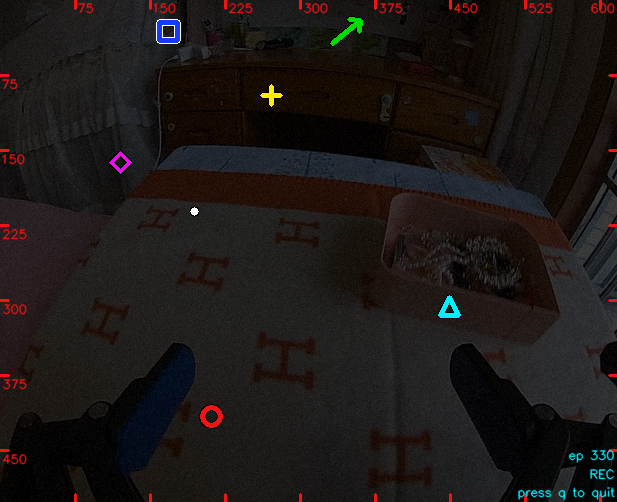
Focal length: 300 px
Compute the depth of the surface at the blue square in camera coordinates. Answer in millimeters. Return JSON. {"estimate_mm": 883}
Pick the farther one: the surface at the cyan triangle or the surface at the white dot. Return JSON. {"estimate": "surface at the white dot"}
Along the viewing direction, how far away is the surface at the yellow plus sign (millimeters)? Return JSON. {"estimate_mm": 876}
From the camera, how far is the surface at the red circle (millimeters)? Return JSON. {"estimate_mm": 181}
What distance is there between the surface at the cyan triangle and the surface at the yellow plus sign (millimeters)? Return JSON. {"estimate_mm": 883}
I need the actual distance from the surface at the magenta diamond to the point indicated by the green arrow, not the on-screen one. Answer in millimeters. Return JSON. {"estimate_mm": 1184}
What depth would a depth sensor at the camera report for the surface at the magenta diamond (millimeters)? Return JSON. {"estimate_mm": 996}
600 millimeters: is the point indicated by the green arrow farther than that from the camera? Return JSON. {"estimate": true}
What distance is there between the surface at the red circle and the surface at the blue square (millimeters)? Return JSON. {"estimate_mm": 1326}
